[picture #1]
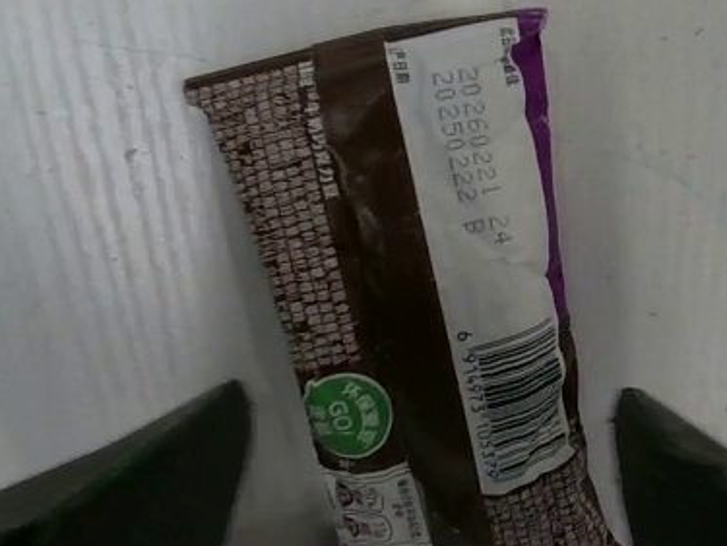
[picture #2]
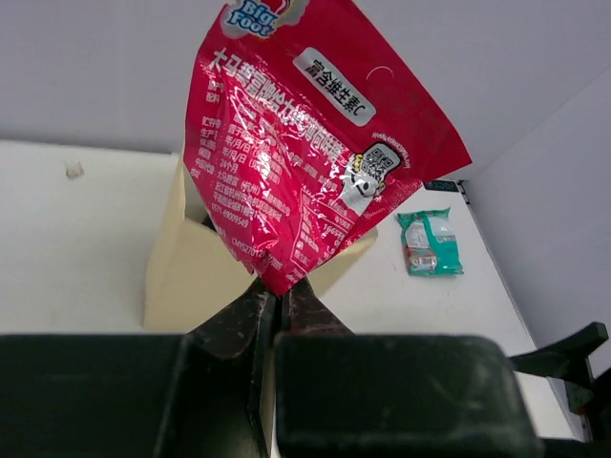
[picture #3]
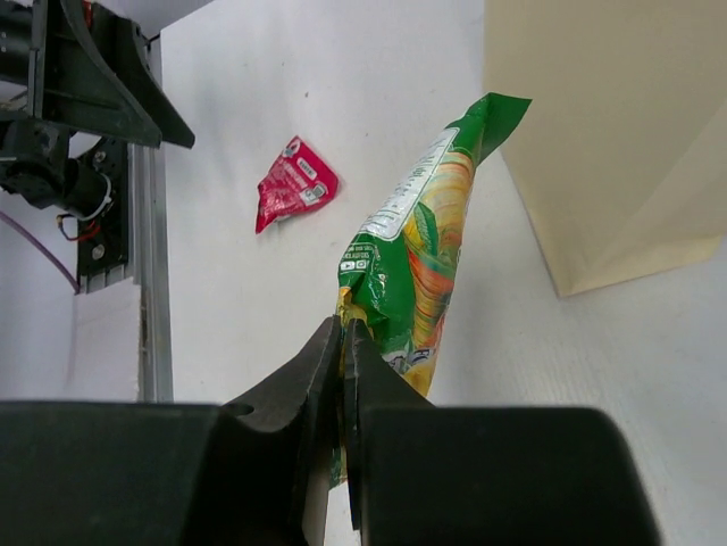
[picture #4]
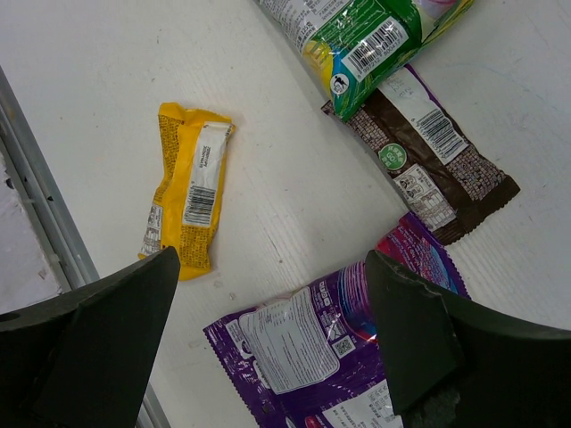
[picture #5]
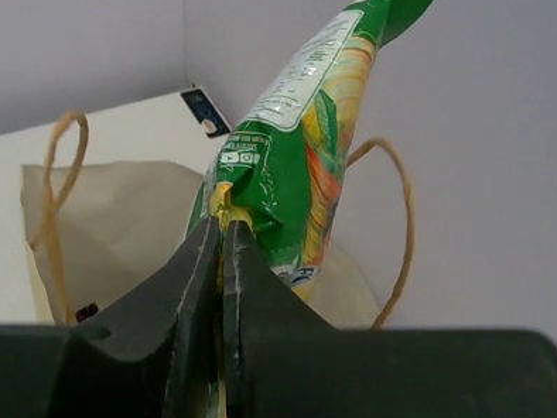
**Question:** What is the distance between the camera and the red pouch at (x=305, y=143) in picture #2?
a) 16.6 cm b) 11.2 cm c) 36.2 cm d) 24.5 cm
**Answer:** b

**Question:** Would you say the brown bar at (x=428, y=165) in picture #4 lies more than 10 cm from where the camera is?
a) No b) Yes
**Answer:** b

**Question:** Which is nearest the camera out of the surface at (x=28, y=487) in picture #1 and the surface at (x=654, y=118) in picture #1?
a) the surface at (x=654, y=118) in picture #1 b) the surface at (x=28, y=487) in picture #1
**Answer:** b

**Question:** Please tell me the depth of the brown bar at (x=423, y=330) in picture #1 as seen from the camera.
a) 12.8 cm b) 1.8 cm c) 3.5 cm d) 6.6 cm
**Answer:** a

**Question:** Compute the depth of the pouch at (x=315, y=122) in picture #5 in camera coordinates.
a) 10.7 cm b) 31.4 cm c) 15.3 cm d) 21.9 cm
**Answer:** c

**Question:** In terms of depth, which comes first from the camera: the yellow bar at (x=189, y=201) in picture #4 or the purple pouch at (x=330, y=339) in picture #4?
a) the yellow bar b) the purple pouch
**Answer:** b

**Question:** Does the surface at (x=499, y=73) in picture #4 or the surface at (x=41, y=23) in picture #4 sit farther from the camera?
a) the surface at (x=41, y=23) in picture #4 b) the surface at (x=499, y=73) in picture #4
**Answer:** a

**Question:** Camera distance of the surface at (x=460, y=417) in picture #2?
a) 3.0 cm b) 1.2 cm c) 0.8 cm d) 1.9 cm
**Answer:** a

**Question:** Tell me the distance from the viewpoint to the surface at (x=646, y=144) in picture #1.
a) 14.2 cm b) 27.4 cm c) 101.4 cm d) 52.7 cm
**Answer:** a

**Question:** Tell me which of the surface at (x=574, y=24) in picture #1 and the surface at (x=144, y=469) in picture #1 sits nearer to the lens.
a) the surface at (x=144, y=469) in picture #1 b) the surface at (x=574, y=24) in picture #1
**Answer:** a

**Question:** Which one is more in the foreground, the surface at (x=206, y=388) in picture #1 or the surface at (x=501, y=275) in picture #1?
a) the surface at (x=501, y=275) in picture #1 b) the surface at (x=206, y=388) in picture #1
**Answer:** a

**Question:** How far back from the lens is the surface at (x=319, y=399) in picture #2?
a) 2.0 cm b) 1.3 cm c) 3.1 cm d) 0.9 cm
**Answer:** c

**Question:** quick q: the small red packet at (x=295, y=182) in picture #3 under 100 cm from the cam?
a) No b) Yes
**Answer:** b

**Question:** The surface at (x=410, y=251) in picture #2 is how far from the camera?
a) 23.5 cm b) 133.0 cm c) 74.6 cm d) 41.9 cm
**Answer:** c

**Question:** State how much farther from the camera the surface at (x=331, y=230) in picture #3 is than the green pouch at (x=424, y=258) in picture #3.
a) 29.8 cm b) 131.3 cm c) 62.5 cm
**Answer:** a

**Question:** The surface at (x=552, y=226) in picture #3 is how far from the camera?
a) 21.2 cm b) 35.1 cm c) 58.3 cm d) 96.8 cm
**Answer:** b

